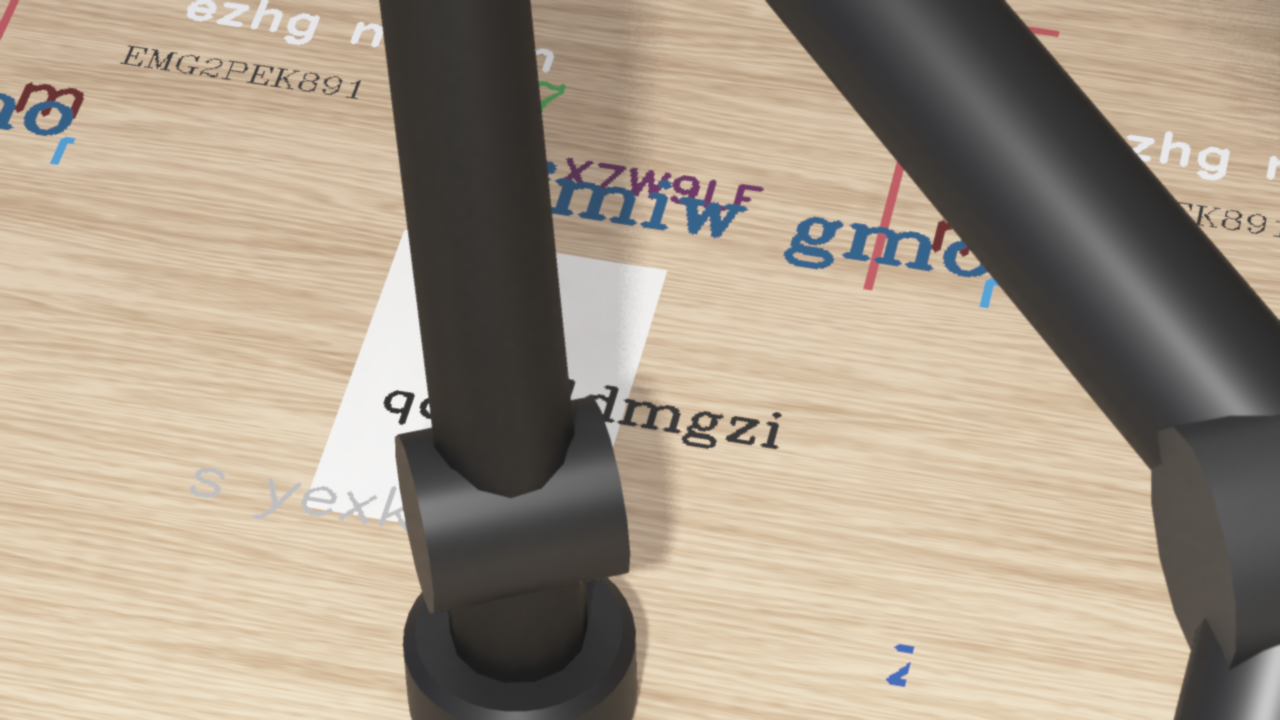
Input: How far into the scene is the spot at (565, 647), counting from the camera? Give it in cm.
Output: Roughly 131 cm.
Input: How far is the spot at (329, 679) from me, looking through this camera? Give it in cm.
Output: Depth: 136 cm.
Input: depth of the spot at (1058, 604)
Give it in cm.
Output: It's about 137 cm away.
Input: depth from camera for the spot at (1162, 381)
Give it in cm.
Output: I'd say 92 cm.
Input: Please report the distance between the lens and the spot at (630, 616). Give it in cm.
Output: Estimated at 133 cm.
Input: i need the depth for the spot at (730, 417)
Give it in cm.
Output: I'd say 143 cm.
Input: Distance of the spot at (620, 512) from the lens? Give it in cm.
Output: The spot at (620, 512) sits about 126 cm away.
